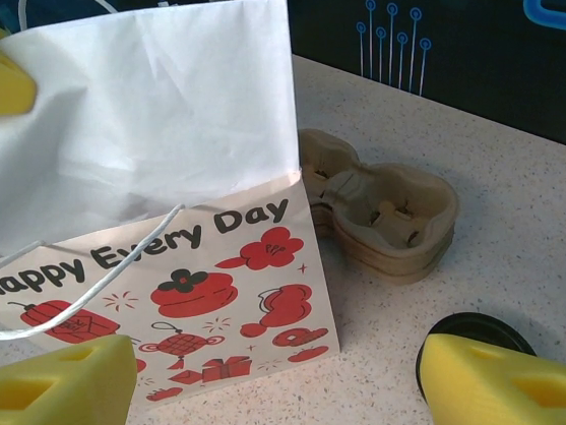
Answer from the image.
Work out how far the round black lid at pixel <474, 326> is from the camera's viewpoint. It's about 34.9 centimeters away.
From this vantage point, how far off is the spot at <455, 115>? Depth: 57.8 centimeters.
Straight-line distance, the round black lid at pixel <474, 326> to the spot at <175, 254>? About 26.8 centimeters.
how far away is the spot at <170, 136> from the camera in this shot The spot at <170, 136> sits about 18.9 centimeters away.
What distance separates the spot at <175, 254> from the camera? Maybe 23.1 centimeters.
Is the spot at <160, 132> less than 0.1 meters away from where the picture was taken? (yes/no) No.
